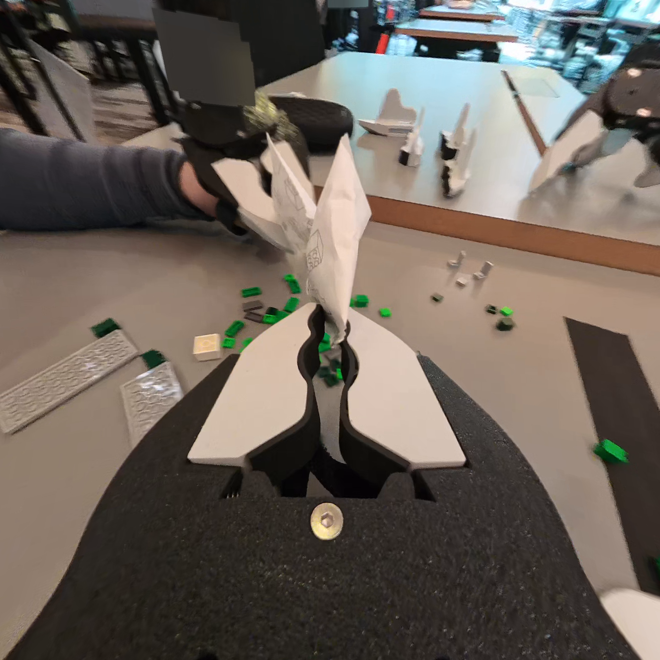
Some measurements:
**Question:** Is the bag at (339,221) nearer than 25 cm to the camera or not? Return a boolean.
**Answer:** true

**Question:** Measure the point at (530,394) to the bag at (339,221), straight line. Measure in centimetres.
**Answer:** 18.8 cm

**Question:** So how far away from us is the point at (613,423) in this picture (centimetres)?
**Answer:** 18.4 cm

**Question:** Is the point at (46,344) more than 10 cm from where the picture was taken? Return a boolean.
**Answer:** true

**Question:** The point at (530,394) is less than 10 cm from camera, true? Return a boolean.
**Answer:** false

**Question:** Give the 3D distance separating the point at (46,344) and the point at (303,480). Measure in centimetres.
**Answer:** 22.1 cm

